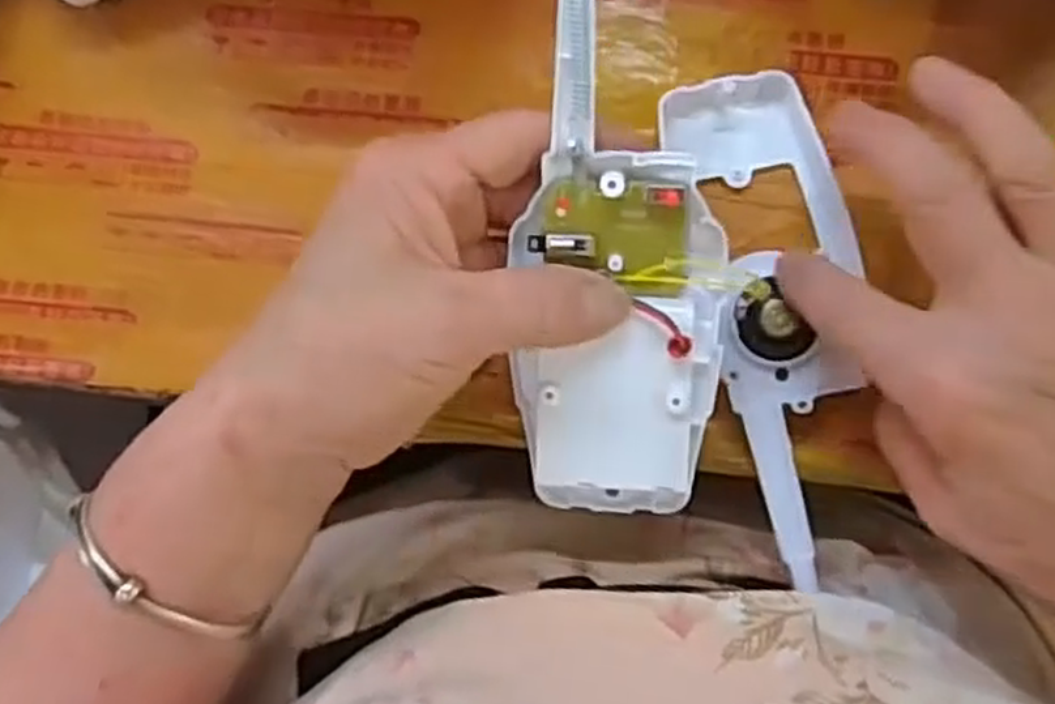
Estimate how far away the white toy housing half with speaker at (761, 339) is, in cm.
33.2
